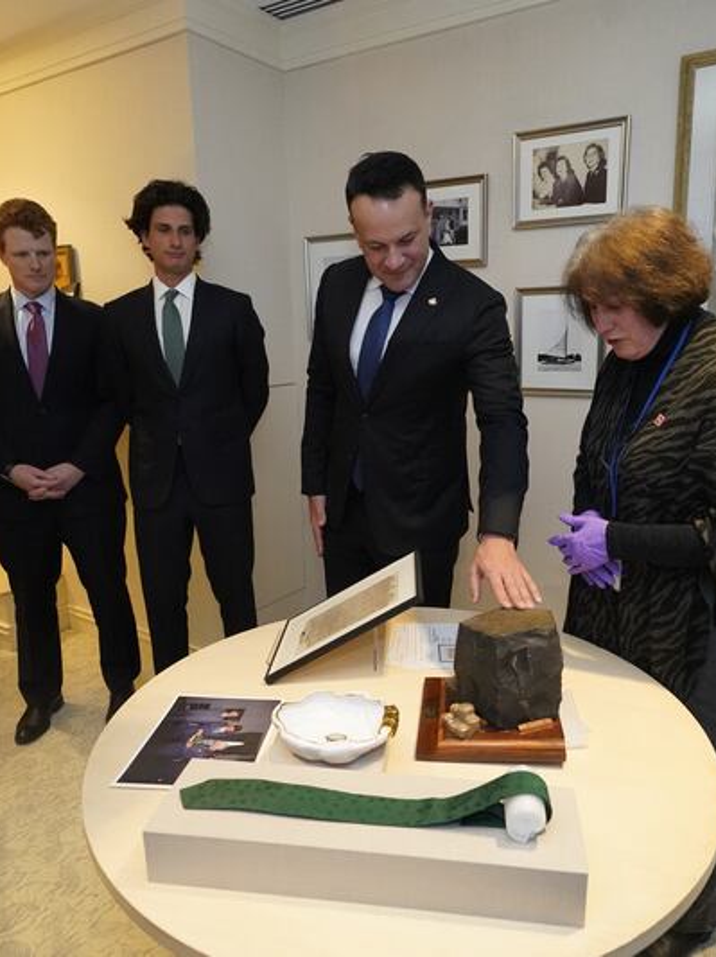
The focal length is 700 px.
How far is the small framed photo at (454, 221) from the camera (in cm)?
250.2
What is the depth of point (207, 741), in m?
1.119
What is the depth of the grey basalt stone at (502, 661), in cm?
107.1
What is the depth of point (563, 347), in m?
2.426
